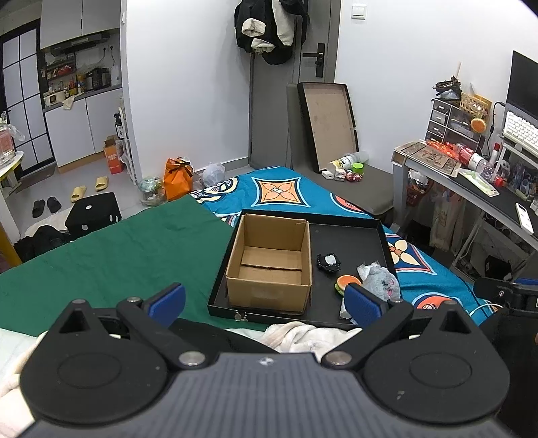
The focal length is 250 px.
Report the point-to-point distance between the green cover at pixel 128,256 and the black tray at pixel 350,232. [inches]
~23 inches.
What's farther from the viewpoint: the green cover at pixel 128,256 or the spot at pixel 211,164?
The spot at pixel 211,164.
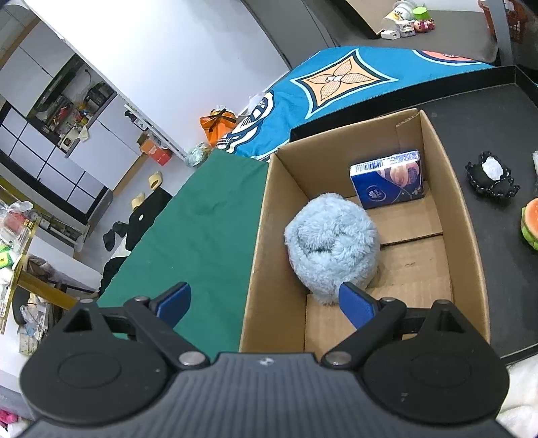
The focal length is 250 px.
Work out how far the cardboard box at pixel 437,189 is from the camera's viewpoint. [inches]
~7 inches.
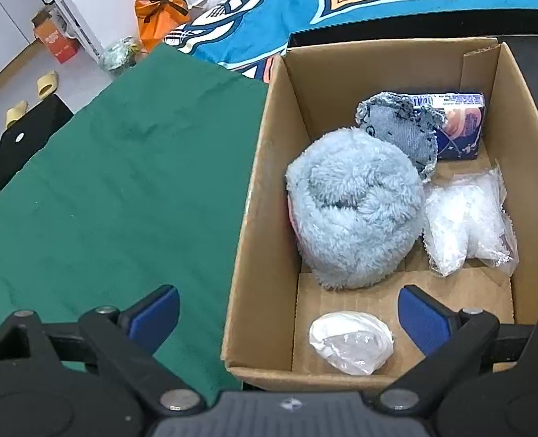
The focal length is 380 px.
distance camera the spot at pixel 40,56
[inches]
~69 inches.
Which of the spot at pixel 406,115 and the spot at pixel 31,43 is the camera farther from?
The spot at pixel 31,43.
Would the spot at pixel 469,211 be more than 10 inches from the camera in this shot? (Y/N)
N.
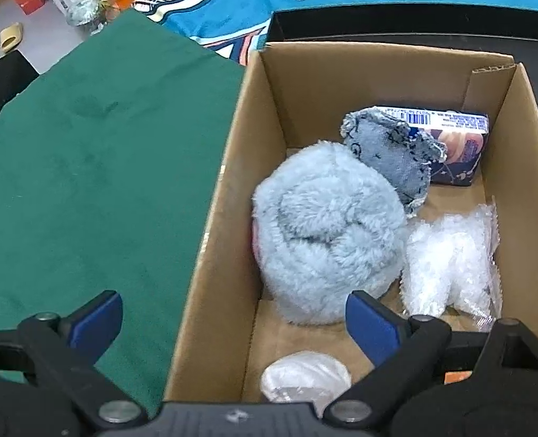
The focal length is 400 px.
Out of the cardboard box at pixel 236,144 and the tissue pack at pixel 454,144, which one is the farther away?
The tissue pack.
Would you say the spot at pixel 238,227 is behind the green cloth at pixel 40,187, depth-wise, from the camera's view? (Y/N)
N.
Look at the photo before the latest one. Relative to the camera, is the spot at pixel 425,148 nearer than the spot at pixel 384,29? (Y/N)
Y.
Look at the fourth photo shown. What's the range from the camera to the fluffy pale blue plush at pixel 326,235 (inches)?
~7 inches.
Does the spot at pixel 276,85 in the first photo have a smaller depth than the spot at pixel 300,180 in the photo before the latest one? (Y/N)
N.
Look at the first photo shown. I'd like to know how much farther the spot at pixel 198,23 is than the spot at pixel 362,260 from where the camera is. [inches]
~21 inches.
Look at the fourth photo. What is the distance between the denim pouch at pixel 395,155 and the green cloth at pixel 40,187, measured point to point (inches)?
~12 inches.
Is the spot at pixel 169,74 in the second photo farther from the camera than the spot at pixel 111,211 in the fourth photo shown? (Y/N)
Y.
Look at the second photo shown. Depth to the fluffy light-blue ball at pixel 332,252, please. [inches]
~7 inches.
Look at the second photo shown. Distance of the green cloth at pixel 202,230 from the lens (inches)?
~16 inches.
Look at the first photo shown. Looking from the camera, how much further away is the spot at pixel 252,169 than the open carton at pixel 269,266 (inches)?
~55 inches.
